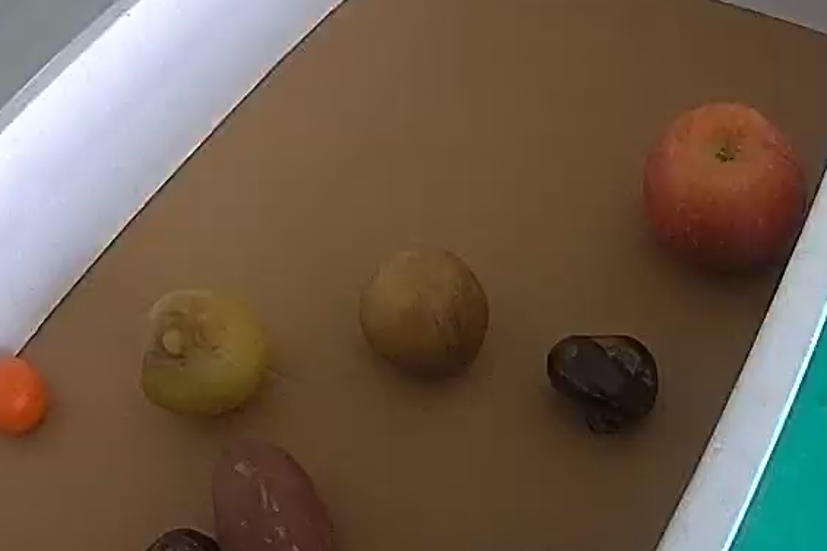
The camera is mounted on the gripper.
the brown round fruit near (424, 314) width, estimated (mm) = 46
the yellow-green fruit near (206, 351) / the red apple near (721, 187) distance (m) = 0.199
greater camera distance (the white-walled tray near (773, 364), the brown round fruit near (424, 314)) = brown round fruit
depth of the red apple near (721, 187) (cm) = 32.1
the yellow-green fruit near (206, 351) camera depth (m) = 0.318
